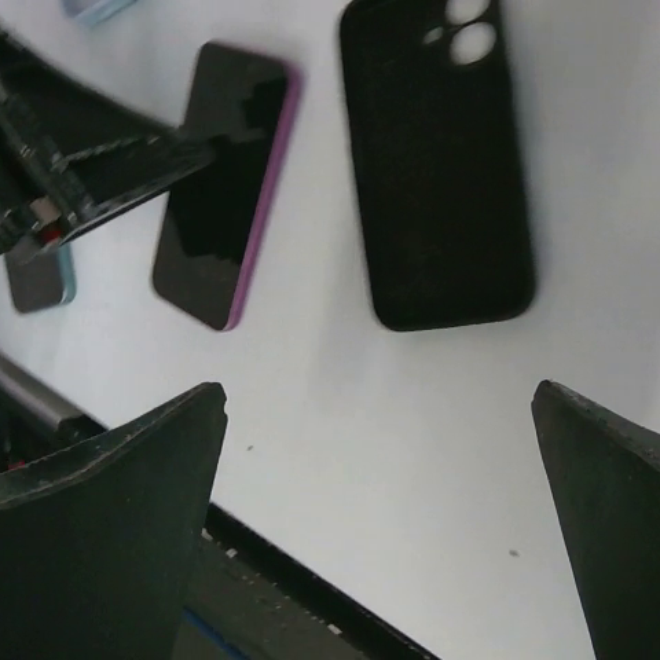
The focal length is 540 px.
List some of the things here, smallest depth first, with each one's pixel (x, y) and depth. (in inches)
black phone case: [436, 156]; 9.4 in
smartphone with pink edge: [244, 102]; 11.2 in

